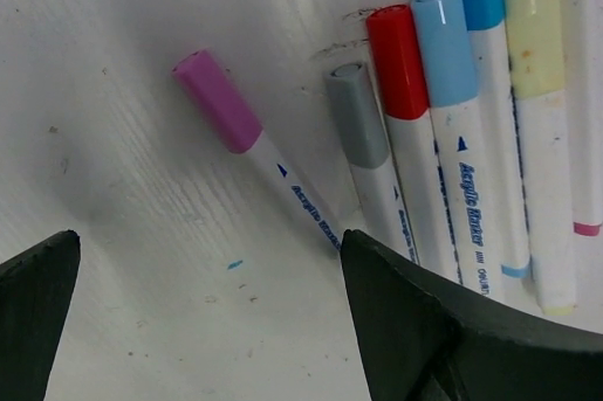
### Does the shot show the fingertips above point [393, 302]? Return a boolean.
true

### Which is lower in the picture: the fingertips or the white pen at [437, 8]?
the fingertips

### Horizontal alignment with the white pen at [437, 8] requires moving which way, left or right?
right

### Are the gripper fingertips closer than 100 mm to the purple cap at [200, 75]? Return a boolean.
true

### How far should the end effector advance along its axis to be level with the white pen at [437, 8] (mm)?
roughly 28 mm

